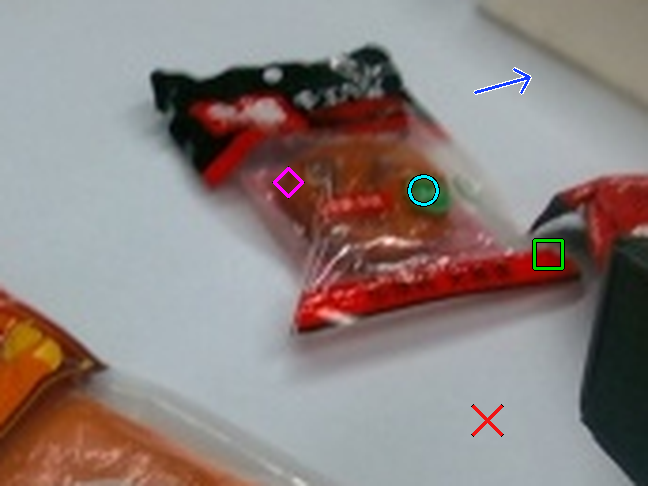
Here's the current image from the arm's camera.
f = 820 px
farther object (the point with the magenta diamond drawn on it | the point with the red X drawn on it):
point with the magenta diamond drawn on it
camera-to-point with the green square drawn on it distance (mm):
301
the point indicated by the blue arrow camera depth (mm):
406
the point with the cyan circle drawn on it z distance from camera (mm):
301
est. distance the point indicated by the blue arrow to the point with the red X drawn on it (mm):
203
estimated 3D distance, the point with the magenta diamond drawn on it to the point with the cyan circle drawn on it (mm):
49
